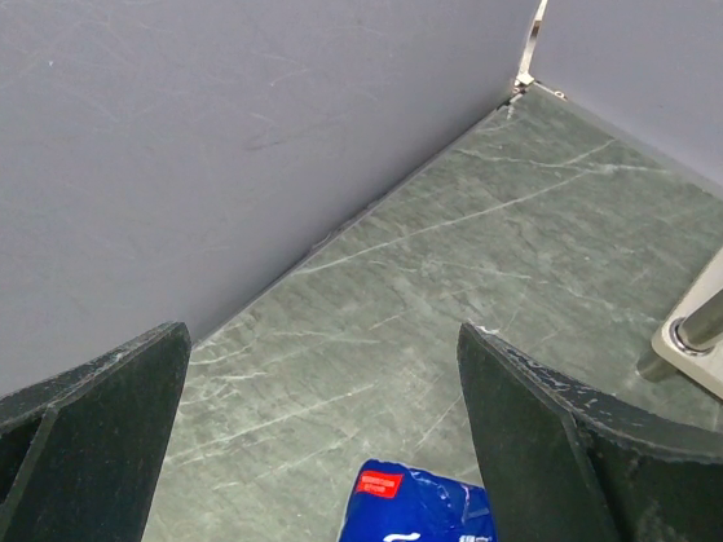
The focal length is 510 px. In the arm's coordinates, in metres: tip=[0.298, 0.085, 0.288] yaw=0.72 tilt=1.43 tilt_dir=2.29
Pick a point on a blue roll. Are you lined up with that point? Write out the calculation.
Blue roll: at (427, 533)
Where the gripper would land if it went straight down: (347, 492)
Offset right in the picture ≈ 0.044 m
Offset up in the picture ≈ -0.037 m
Picture right, in the arm's axes = (cos(yaw), sin(yaw)) = (cos(0.72), sin(0.72)) = (0.752, 0.659)
Picture up, in the arm's axes = (-sin(yaw), cos(yaw)) = (-0.659, 0.752)
Move = offset right · picture right + offset up · picture up = 0.044 · (0.752, 0.659) + (-0.037) · (-0.659, 0.752) = (0.057, 0.001) m
Goal = tip + move = (0.298, 0.085) + (0.057, 0.001) = (0.355, 0.086) m
Length of the move = √(0.057² + 0.001²) = 0.057 m
Lined up (within 0.02 m)? 0.057 ≥ 0.02, so no
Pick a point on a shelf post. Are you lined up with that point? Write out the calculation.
Shelf post: at (718, 322)
Where the gripper would land if it went straight down: (347, 492)
Offset right in the picture ≈ 0.245 m
Offset up in the picture ≈ 0.087 m
Picture right, in the arm's axes = (cos(yaw), sin(yaw)) = (cos(0.72), sin(0.72)) = (0.752, 0.659)
Picture up, in the arm's axes = (-sin(yaw), cos(yaw)) = (-0.659, 0.752)
Move = offset right · picture right + offset up · picture up = 0.245 · (0.752, 0.659) + 0.087 · (-0.659, 0.752) = (0.127, 0.227) m
Goal = tip + move = (0.298, 0.085) + (0.127, 0.227) = (0.425, 0.312) m
Length of the move = √(0.127² + 0.227²) = 0.260 m
Lined up (within 0.02 m)? 0.260 ≥ 0.02, so no
